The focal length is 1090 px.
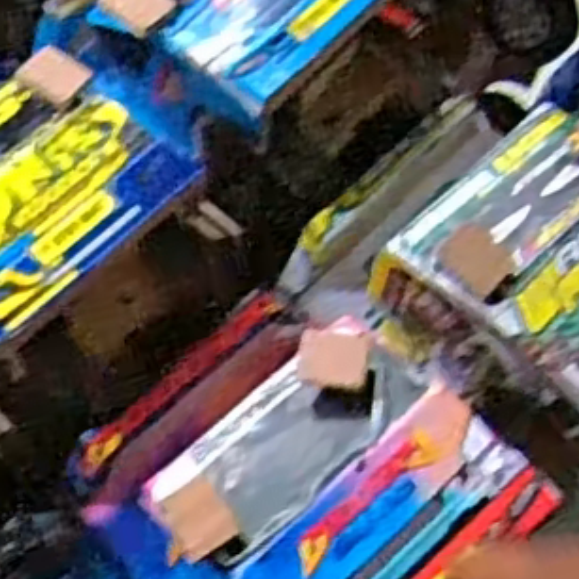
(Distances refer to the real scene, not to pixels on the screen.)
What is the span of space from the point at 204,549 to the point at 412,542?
68 millimetres

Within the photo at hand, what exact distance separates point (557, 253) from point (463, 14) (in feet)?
0.53

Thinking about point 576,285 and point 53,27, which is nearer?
point 576,285

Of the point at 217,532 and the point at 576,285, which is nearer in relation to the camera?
the point at 217,532

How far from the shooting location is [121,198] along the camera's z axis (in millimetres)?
399

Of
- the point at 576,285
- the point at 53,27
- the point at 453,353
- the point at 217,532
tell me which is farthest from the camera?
the point at 53,27

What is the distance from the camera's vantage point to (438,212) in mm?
418

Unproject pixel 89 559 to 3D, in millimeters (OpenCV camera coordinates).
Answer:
(-79, 107, 428)

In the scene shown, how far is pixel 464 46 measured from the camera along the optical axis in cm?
51.4

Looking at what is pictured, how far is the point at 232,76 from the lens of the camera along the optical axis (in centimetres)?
42.0

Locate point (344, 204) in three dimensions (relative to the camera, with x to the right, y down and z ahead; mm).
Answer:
(23, -36, 463)

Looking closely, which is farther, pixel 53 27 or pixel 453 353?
pixel 53 27

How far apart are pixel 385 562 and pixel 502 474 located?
0.160 ft

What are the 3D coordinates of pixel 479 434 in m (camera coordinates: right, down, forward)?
(0.065, 0.049, 0.372)

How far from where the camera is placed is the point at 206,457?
15.00 inches

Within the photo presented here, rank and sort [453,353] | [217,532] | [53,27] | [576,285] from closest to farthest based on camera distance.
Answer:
1. [217,532]
2. [576,285]
3. [453,353]
4. [53,27]

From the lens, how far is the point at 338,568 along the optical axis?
35.1cm

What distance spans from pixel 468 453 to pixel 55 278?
15.6 centimetres

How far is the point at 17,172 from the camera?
40.4cm

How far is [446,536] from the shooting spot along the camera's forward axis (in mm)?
353

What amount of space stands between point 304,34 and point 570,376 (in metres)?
0.16

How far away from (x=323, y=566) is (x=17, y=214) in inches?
6.64

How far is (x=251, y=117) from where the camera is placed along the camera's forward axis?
0.42 m
